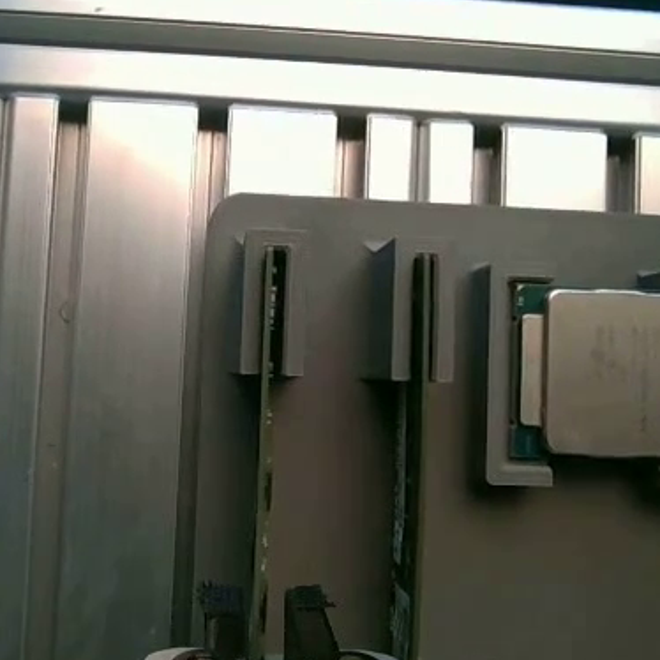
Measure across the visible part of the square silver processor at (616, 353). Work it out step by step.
Real size ≈ 4.2 cm
Edges: (616, 292), (616, 457)
Size in pixels = 457 - 292 = 165 px
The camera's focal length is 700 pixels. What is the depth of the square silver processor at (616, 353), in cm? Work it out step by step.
Distance from the camera = focal length × real size / size in pixels = 700 × 4.2 / 165 = 17.8 cm
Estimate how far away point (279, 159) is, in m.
0.198
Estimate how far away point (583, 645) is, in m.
0.188
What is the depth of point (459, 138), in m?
0.202
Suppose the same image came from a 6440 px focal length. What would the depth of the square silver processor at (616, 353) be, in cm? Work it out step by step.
Distance from the camera = focal length × real size / size in pixels = 6440 × 4.2 / 165 = 163.9 cm
